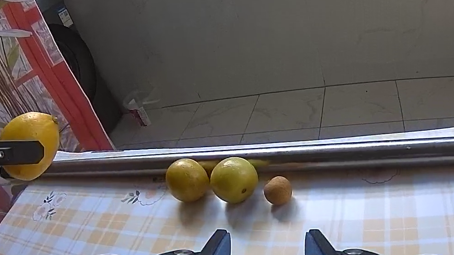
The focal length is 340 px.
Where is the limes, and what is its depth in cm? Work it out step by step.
Position in the image: (234, 179)
Edges: (213, 168), (254, 190)
Apparent size = √((254 − 213)² + (190 − 168)²) = 47 px
Physical size ≈ 4.7 cm
Depth = focal length × physical size ÷ apparent size = 340 × 4.7 ÷ 47 = 34.0 cm
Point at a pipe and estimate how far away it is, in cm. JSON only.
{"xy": [359, 146], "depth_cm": 33.3}
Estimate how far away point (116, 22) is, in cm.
139.8
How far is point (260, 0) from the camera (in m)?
1.22
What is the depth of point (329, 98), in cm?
134.1
